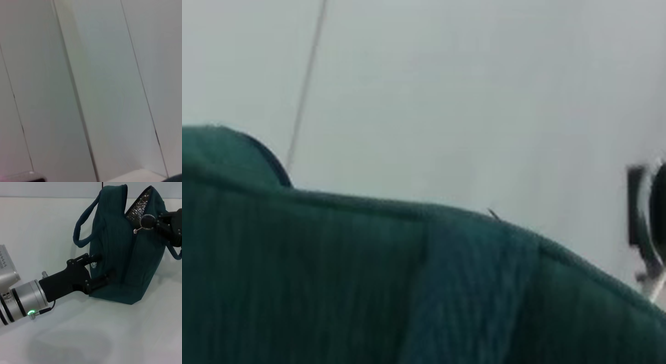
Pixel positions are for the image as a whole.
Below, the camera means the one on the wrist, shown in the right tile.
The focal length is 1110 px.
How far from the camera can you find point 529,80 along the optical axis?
2.983ft

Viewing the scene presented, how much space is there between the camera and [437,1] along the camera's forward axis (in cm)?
75.6

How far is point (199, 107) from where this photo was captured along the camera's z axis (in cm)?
56.4

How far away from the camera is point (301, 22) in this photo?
628mm

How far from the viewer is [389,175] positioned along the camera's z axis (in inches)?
29.43

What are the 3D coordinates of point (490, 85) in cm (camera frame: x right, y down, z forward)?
(4.9, -7.2, 85.0)

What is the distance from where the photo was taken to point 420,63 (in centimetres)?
75.3

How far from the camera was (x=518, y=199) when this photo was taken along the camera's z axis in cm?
93.9

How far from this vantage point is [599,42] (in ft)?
3.364

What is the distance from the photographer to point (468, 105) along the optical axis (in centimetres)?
82.7
